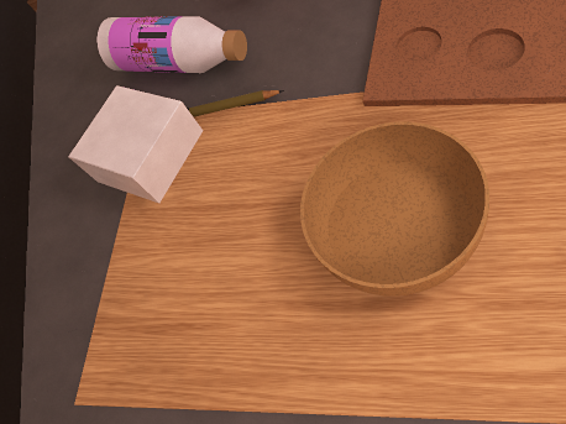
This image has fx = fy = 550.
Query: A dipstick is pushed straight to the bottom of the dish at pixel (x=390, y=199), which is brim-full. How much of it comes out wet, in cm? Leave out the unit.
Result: 4.0
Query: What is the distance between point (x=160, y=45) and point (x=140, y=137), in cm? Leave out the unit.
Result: 11.8
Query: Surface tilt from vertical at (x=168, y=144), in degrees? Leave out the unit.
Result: 0
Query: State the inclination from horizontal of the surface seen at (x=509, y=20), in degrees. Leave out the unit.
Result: 0
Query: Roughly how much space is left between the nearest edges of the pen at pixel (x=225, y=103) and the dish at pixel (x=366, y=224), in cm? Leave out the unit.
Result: 12.3
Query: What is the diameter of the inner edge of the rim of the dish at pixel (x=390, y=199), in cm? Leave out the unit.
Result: 14.1
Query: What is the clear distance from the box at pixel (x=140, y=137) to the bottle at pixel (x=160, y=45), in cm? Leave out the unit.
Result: 4.5
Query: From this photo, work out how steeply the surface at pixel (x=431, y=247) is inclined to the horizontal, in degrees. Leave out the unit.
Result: 0
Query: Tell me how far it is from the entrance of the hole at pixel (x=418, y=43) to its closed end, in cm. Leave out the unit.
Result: 0.5
